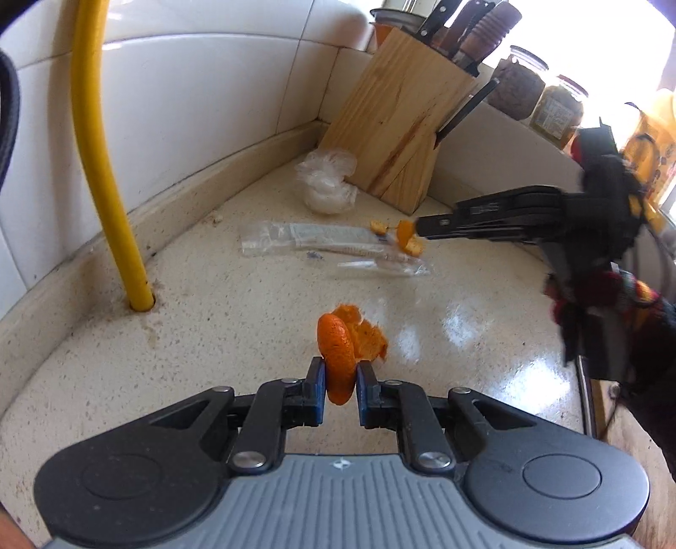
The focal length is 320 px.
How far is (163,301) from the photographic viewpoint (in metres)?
0.20

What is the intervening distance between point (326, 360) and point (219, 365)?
8.5 cm

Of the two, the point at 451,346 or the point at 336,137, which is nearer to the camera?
the point at 451,346

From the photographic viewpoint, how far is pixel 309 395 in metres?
0.10

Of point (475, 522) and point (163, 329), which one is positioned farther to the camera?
point (163, 329)

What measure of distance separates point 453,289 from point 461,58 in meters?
0.25

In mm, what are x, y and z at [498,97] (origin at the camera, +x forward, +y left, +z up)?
(336, -215, 273)

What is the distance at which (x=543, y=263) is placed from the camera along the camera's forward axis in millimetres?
435

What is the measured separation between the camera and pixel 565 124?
0.32 m

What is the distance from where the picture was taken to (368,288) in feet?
0.88

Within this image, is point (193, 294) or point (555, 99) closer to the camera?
point (193, 294)

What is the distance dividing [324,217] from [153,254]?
177mm

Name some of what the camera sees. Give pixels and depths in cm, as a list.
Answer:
- white tiled wall [190,105]: 19.3 cm
- speckled counter [220,320]: 20.1 cm
- yellow pipe [105,168]: 12.4 cm

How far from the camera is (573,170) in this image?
0.34m

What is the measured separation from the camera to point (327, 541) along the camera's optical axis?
0.128 feet

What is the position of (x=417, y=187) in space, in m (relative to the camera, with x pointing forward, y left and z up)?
(0.367, -0.091, 0.132)

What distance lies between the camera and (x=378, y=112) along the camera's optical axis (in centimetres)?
32.7

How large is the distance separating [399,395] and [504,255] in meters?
0.39
